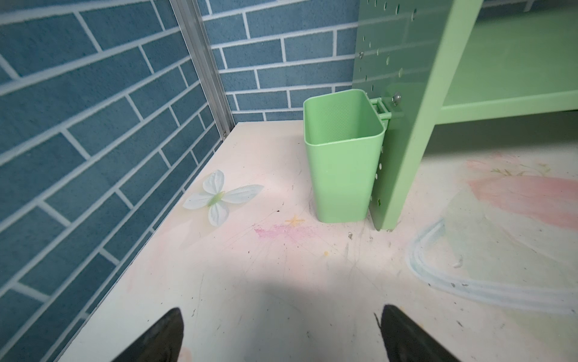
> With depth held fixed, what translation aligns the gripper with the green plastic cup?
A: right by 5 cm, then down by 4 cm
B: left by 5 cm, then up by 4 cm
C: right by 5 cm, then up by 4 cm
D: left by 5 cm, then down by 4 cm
C
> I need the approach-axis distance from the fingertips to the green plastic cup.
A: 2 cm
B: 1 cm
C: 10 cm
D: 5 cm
C
